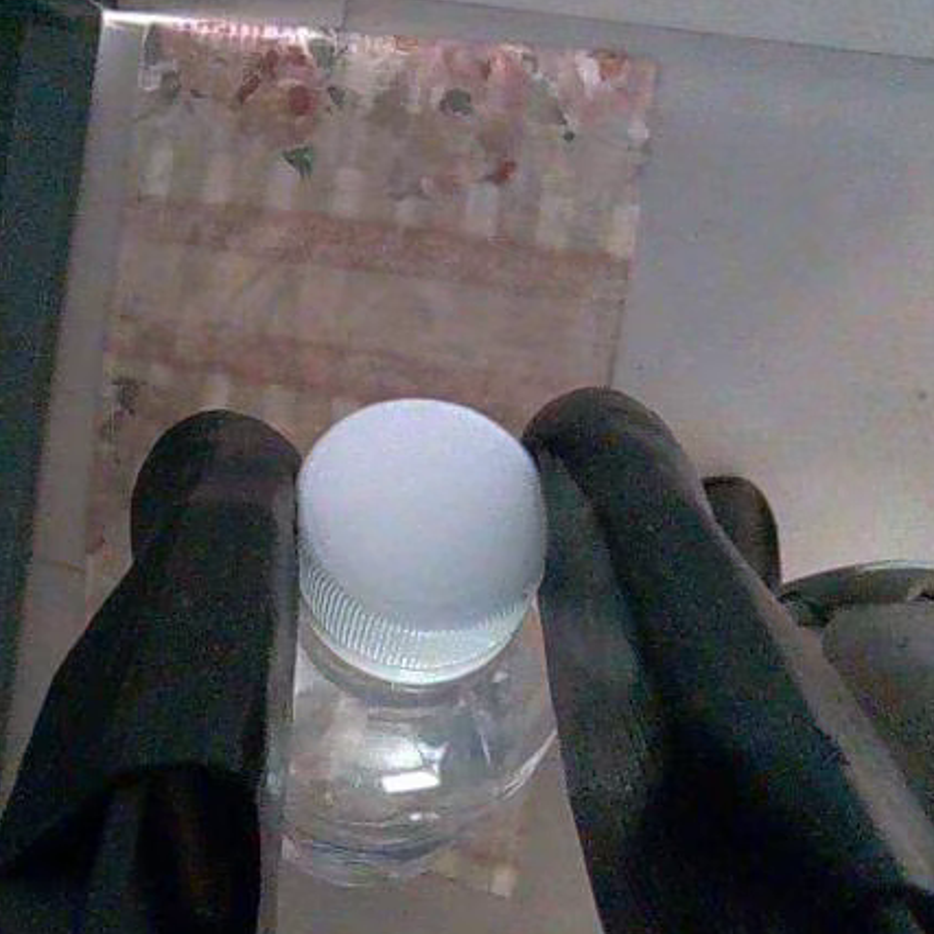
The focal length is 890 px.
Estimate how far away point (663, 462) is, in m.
0.082
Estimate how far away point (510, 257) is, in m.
0.662
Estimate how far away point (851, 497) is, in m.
0.620
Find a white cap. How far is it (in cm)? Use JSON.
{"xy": [423, 523], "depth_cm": 9.1}
